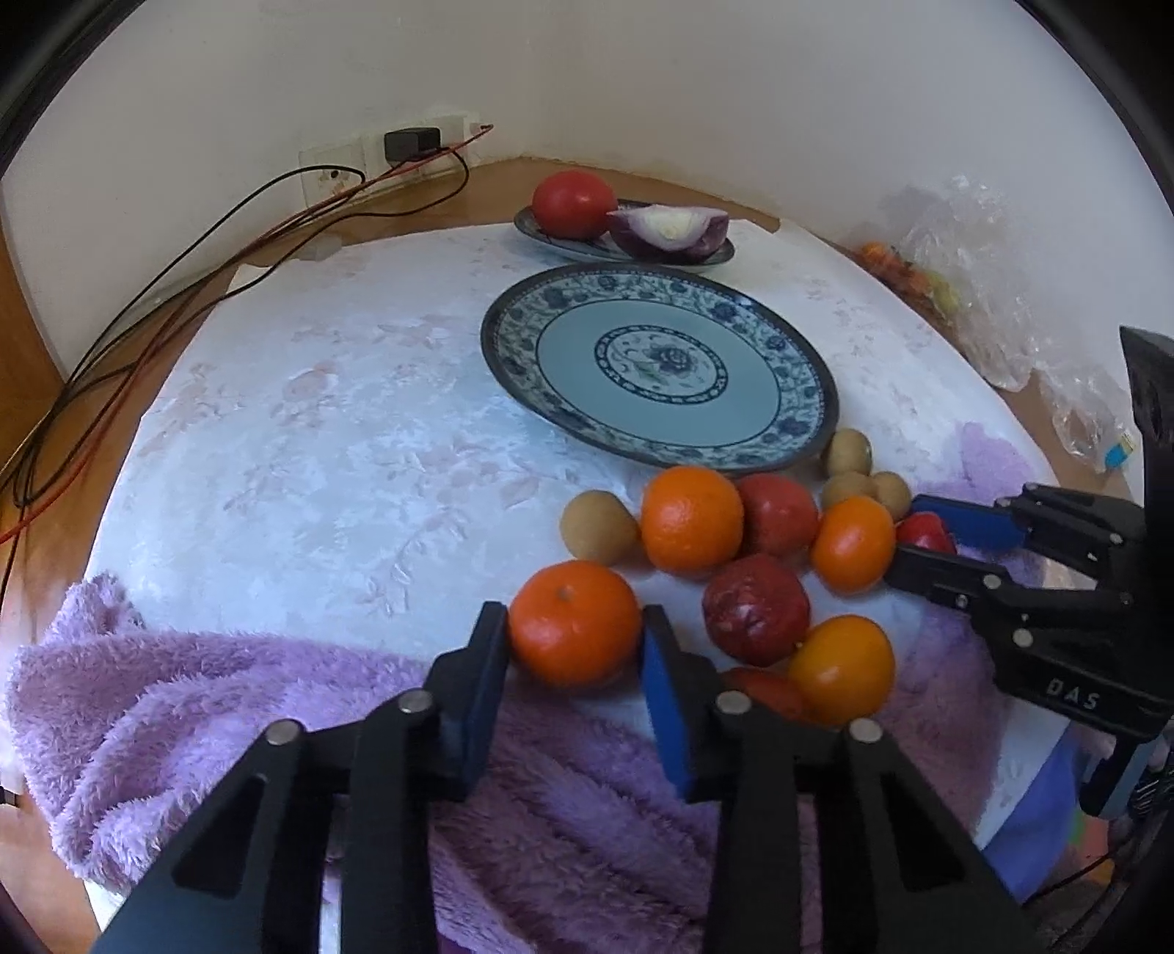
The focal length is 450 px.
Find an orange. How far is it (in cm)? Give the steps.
Location: (577, 624)
Endpoints: (510, 632), (641, 616)
Size in pixels = √((641 - 510)² + (632 - 616)²) = 132 px
Real size ≈ 3.3 cm
Distance from the camera = focal length × real size / size in pixels = 450 × 3.3 / 132 = 11.2 cm
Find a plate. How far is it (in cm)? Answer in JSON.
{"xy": [658, 365], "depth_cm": 21.0}
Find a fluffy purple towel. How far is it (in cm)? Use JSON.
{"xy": [572, 846], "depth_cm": 7.6}
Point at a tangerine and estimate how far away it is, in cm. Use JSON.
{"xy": [853, 548], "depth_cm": 12.5}
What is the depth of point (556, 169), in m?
0.543
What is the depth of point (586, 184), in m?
0.279
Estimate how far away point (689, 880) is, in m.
0.070
